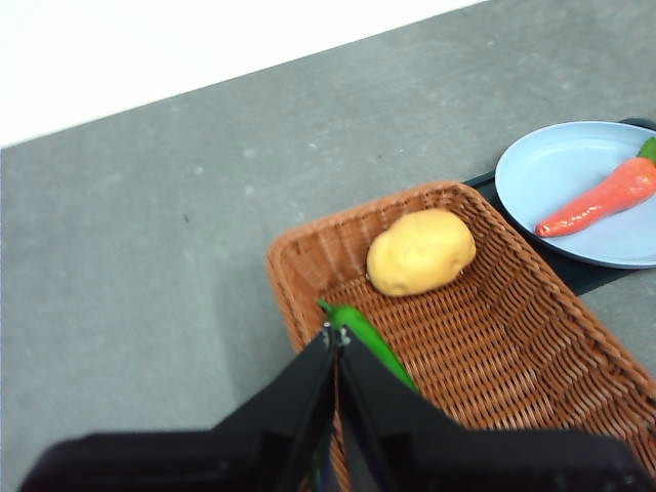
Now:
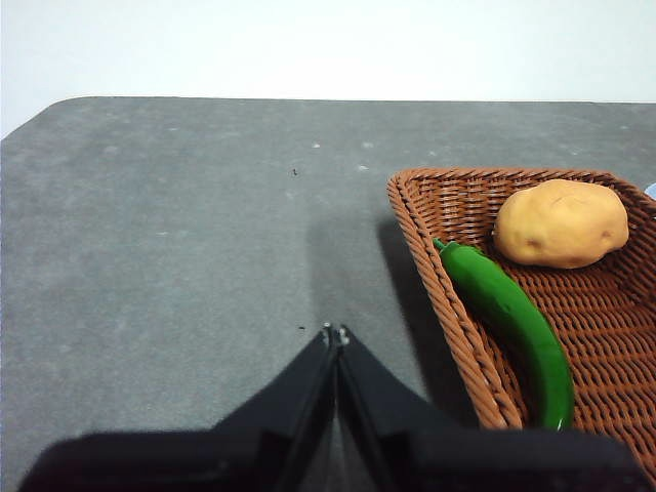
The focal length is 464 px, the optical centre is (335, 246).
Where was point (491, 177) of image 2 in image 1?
[357, 218]
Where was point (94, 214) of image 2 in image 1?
[14, 344]
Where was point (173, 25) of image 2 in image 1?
[4, 68]
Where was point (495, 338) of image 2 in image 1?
hidden
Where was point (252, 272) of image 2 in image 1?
[174, 369]
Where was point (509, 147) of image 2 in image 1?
[384, 111]
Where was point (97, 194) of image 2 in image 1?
[7, 314]
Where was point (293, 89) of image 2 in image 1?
[158, 89]
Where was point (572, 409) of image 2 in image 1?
hidden
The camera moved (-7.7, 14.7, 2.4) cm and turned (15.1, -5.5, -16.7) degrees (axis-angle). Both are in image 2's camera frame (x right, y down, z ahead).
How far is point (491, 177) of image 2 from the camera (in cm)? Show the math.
Match in image 1: (357, 218)
Lens distortion: small
With the camera's turn undone = (357, 218) rotated by (-15.1, 5.5, 16.7) degrees = (392, 355)
Shift in y = 355 - 177 = 178 px
Pixels from centre = 355 - 246 = 109 px
Depth = (focal length * move down - pixels from centre * move ahead) / shift = (464 * 14.7 - 109 * 2.4) / 178 = (6820.8 - 261.6) / 178 = 6559.2 / 178 = 36.8 cm
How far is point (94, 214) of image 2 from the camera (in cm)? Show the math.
Match in image 1: (14, 344)
Lens distortion: small
With the camera's turn undone = (14, 344) rotated by (-15.1, 5.5, 16.7) degrees = (26, 375)
Shift in y = 375 - 214 = 161 px
Pixels from centre = 375 - 246 = 129 px
Depth = (focal length * move down - pixels from centre * move ahead) / shift = (464 * 14.7 - 129 * 2.4) / 161 = (6820.8 - 309.6) / 161 = 6511.2 / 161 = 40.4 cm
